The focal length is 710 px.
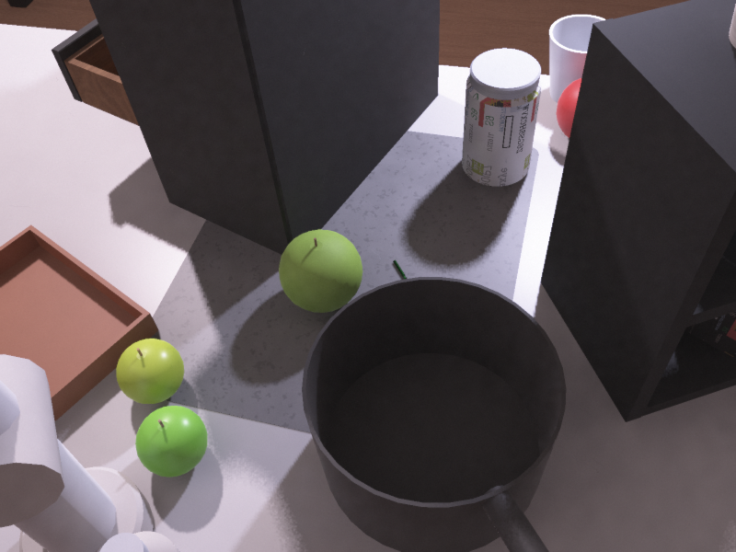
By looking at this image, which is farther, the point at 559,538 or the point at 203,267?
the point at 203,267

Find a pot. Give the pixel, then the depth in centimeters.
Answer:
[435,414], 64.6 centimeters

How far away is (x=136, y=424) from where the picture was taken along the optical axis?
0.664m

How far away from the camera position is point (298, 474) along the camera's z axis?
0.624 meters

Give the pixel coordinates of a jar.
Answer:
[500,116]

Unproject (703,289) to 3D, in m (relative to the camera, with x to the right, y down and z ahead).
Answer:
(0.231, 0.009, 0.489)

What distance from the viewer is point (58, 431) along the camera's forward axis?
665 millimetres

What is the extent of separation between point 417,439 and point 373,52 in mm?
401

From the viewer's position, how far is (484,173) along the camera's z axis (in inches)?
31.91

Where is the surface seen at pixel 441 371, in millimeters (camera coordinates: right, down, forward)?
(69, 90, 674)

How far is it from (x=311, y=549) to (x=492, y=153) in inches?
17.76

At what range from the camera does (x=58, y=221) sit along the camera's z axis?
84.0 centimetres

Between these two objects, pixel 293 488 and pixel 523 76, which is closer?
pixel 293 488

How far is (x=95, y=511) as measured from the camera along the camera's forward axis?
53.7cm

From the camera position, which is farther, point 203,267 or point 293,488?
point 203,267

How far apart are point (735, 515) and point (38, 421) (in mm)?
533

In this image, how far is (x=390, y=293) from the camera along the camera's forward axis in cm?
60.9

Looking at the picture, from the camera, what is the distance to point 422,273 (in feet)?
2.477

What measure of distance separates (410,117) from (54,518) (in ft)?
1.991
